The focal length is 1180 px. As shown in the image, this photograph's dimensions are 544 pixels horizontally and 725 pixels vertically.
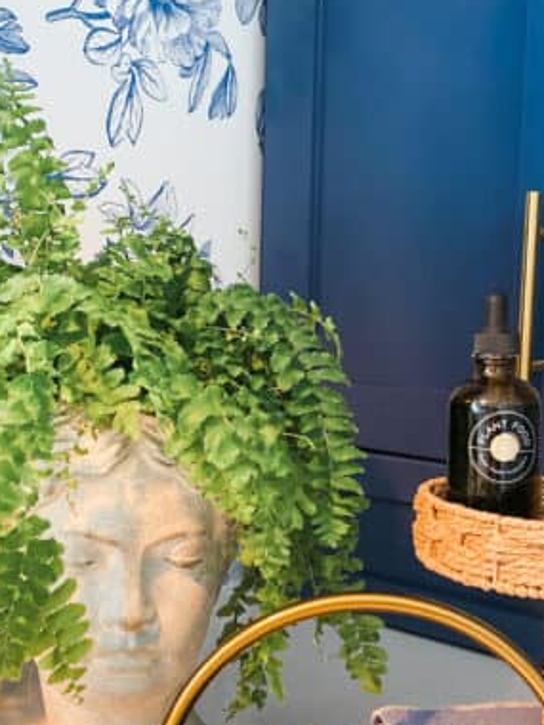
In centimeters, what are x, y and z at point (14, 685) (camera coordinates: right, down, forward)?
(-26, 32, 115)

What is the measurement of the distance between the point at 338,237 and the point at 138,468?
2.51ft

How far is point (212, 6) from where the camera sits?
1532mm

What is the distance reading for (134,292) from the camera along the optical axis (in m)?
0.85

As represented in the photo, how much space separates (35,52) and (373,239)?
1.49 ft

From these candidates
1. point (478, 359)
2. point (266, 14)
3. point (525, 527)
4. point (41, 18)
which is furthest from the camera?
point (266, 14)

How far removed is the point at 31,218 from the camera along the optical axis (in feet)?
2.78

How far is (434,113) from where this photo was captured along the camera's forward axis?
1.41 meters

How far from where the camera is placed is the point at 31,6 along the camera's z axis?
1323mm

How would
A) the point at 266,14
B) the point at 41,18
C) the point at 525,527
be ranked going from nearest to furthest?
the point at 525,527
the point at 41,18
the point at 266,14

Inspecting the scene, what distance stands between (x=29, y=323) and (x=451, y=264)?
755 mm

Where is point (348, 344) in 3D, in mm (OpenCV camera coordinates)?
(95, -22, 1482)

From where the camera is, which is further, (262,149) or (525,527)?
(262,149)

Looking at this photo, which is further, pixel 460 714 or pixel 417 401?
pixel 417 401

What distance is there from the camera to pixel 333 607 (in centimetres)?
58

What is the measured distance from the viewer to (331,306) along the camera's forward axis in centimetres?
151

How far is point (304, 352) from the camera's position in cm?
87

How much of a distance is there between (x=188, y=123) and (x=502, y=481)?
79cm

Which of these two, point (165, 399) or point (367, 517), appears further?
point (367, 517)

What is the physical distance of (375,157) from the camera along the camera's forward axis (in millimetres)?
1469

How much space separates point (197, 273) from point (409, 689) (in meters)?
0.52

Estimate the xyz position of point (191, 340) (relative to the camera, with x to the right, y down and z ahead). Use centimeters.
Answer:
(-6, -2, 86)

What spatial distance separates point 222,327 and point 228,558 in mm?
173
